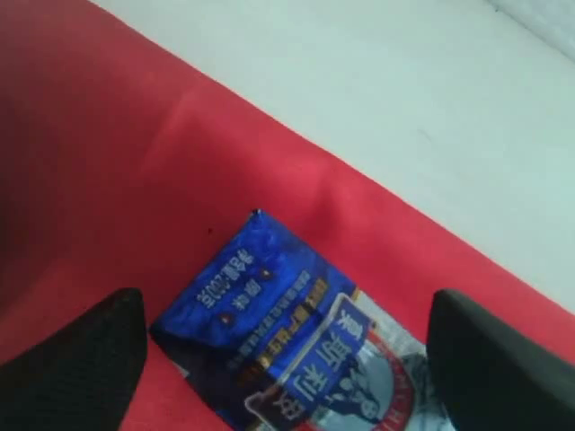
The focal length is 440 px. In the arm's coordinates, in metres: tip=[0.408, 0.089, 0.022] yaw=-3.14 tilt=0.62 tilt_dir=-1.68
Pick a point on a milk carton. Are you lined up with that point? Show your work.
Milk carton: pixel (287, 332)
Spot straight below the gripper: (291, 322)
Gap right in the image ~ -0.001 m
Gap up in the image ~ -0.002 m
Image right, in the arm's axes = (cos(yaw), sin(yaw)) = (cos(-3.14), sin(-3.14)) = (-1.000, -0.002)
Image up, in the arm's axes = (-sin(yaw), cos(yaw)) = (0.002, -1.000)
Move = gap right * image right + gap up * image up = -0.001 * (-1.000, -0.002) + (-0.002) * (0.002, -1.000) = (0.001, 0.002) m
Goal = tip + move = (0.408, 0.089) + (0.001, 0.002) = (0.409, 0.091) m
Length of the move = sqrt(0.001**2 + 0.002**2) = 0.002 m
Lined up (within 0.02 m)? 0.002 < 0.02, so yes
